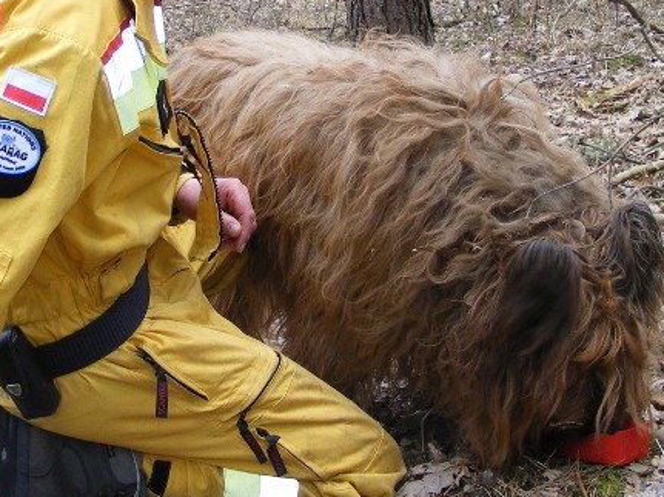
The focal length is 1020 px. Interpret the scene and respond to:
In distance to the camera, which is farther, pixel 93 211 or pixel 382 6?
pixel 382 6

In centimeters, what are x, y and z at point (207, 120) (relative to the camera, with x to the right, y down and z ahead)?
(-49, -50, 397)

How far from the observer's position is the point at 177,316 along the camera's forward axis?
3228mm

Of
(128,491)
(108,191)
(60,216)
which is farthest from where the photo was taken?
(128,491)

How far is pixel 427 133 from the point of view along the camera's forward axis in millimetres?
3374

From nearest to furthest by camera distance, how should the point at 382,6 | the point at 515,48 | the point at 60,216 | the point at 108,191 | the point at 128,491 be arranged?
the point at 60,216
the point at 108,191
the point at 128,491
the point at 382,6
the point at 515,48

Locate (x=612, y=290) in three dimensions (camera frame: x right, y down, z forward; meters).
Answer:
(0.85, 0.12, 3.18)

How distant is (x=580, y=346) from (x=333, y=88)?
4.05 ft

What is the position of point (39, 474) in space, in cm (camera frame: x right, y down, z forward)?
(-88, 68, 310)

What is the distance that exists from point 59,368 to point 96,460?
384mm

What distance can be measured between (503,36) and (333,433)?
6060 mm

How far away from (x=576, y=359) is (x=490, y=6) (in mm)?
7032

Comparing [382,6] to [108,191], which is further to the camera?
[382,6]

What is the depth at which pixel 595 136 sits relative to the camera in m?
5.54

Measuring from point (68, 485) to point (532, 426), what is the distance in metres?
1.45

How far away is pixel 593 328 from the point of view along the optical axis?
125 inches

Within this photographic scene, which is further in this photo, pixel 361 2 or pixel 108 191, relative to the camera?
pixel 361 2

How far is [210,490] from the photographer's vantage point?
10.8ft

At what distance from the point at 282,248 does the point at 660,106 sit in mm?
3430

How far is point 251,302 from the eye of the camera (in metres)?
4.00

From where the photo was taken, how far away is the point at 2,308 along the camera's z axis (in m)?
2.25

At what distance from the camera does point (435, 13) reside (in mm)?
10286

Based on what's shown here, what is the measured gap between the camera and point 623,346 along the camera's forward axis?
320cm
